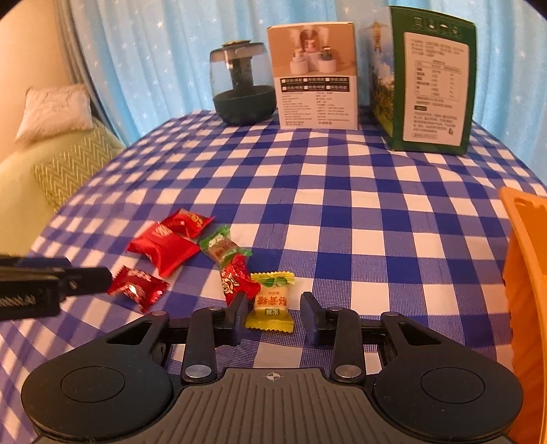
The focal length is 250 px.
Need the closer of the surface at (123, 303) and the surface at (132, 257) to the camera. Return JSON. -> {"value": "surface at (123, 303)"}
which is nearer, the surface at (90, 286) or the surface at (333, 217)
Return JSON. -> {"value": "surface at (90, 286)"}
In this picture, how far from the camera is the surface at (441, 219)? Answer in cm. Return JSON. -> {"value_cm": 20.7}
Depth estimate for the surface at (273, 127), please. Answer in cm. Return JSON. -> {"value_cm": 42.2}
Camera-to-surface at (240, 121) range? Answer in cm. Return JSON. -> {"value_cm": 44.7}
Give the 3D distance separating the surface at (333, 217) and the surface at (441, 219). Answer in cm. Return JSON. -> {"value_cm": 10.9}
